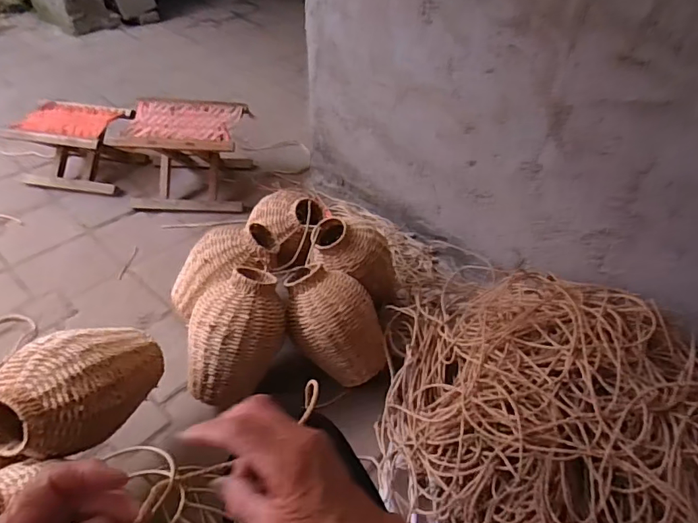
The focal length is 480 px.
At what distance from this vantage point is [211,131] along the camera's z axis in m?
1.412

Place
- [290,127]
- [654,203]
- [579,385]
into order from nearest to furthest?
[579,385] < [654,203] < [290,127]

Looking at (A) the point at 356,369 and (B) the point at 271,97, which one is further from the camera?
(B) the point at 271,97

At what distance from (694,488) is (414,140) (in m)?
0.929

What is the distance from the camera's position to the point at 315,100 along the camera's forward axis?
4.789ft

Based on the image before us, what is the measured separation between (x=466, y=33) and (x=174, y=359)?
3.088 feet

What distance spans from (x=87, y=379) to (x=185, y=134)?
85.5cm

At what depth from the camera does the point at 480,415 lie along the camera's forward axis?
793 mm

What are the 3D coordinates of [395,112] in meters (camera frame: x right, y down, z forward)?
(0.125, -0.388, 1.235)

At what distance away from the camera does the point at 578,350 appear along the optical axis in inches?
31.32

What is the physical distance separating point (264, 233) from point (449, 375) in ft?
1.682

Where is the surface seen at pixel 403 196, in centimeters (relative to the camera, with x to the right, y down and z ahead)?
(16.0, -18.7, 135.9)

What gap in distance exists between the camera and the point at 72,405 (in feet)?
2.227

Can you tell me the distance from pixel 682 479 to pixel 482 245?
2.333 ft

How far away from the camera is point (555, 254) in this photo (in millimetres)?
1110

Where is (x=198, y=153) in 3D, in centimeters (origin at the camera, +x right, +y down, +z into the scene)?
(-42.9, -31.3, 140.7)

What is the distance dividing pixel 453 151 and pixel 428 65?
21.1 cm

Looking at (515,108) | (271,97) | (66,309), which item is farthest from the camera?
(271,97)

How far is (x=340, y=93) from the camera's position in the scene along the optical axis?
1.374 m

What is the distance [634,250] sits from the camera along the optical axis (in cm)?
95.3

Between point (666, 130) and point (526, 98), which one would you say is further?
point (526, 98)

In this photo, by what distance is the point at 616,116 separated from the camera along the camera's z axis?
2.807 ft

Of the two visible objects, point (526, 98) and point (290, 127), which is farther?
point (290, 127)
